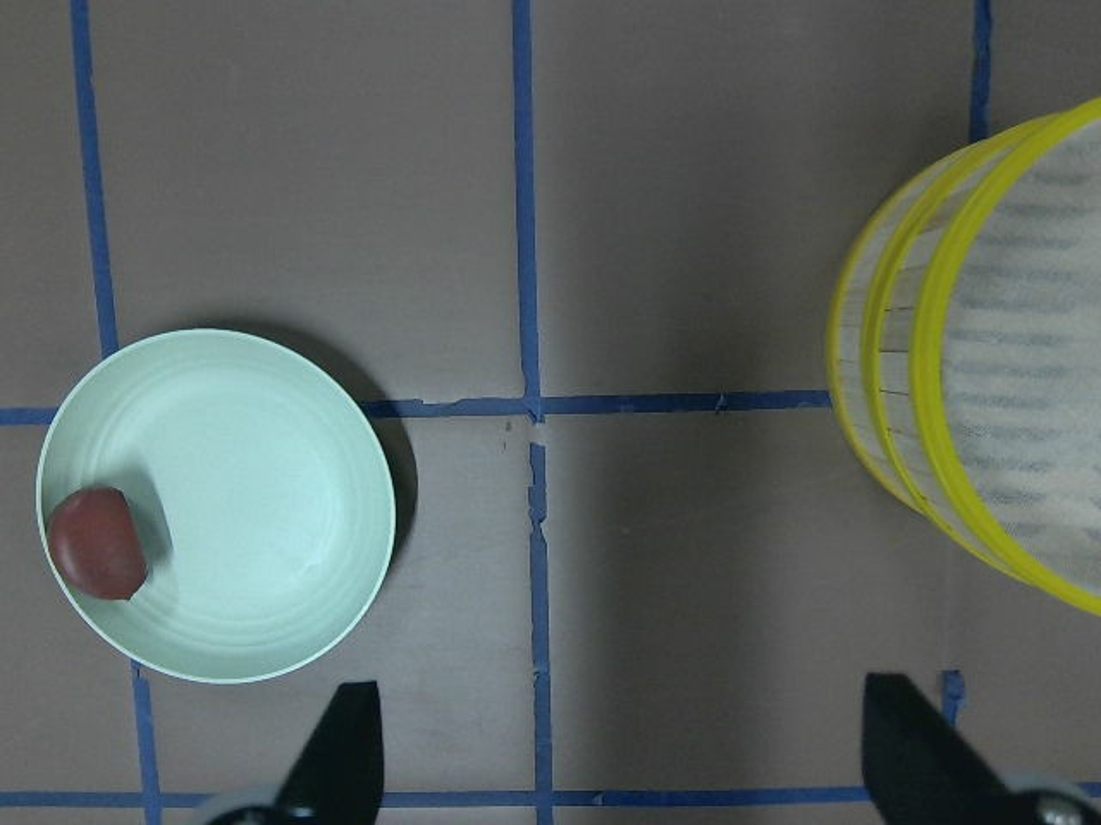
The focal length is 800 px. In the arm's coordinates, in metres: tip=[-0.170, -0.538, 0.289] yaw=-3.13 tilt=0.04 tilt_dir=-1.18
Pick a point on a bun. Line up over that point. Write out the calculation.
Bun: at (100, 542)
Where the gripper would land: (589, 475)
Offset right in the image: about -0.264 m
Offset up in the image: about -0.025 m
Image right, in the arm's axes = (cos(yaw), sin(yaw)) = (cos(-3.13), sin(-3.13)) = (-1.000, -0.012)
Image up, in the arm's axes = (-sin(yaw), cos(yaw)) = (0.012, -1.000)
Move = offset right * image right + offset up * image up = -0.264 * (-1.000, -0.012) + (-0.025) * (0.012, -1.000) = (0.264, 0.028) m
Goal = tip + move = (-0.170, -0.538) + (0.264, 0.028) = (0.094, -0.510) m
Distance to move = sqrt(0.264^2 + 0.028^2) = 0.265 m
Lined up before the move (within 0.02 m)? 0.265 >= 0.02, so no
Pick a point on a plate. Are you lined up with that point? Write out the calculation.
Plate: at (260, 514)
Where the gripper would land: (589, 475)
Offset right in the image: about -0.191 m
Offset up in the image: about -0.019 m
Image right, in the arm's axes = (cos(yaw), sin(yaw)) = (cos(-3.13), sin(-3.13)) = (-1.000, -0.012)
Image up, in the arm's axes = (-sin(yaw), cos(yaw)) = (0.012, -1.000)
Move = offset right * image right + offset up * image up = -0.191 * (-1.000, -0.012) + (-0.019) * (0.012, -1.000) = (0.191, 0.021) m
Goal = tip + move = (-0.170, -0.538) + (0.191, 0.021) = (0.021, -0.517) m
Distance to move = sqrt(0.191^2 + 0.021^2) = 0.192 m
Lined up (within 0.02 m)? 0.192 >= 0.02, so no
